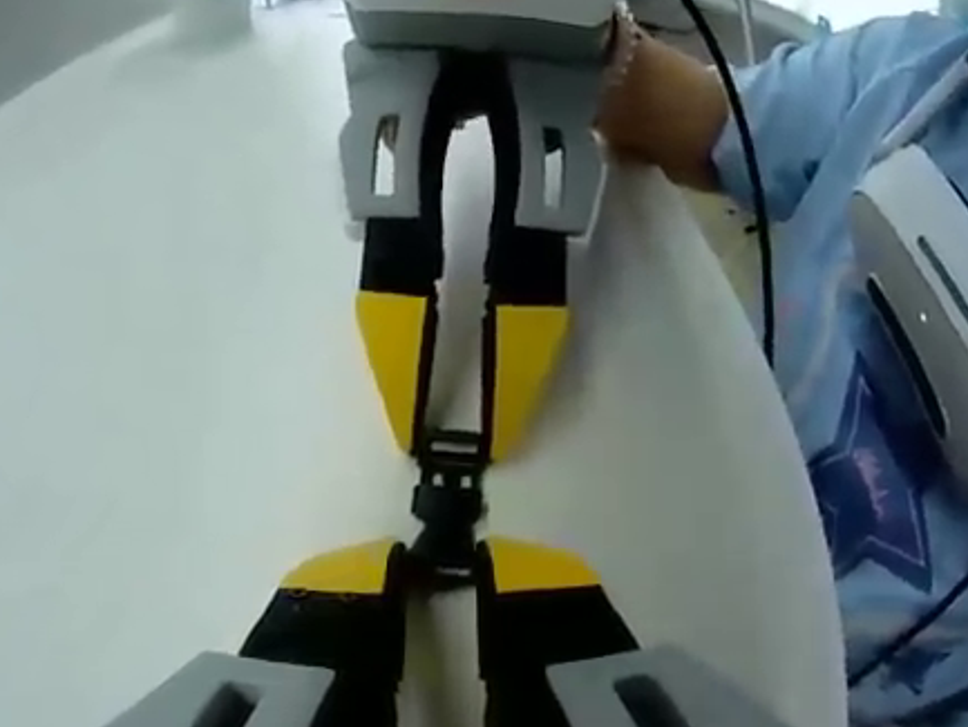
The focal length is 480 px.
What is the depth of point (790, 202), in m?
0.245
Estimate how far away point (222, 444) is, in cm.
14.6
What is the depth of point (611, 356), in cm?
17.2
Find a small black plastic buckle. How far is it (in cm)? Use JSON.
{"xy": [445, 499], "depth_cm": 12.9}
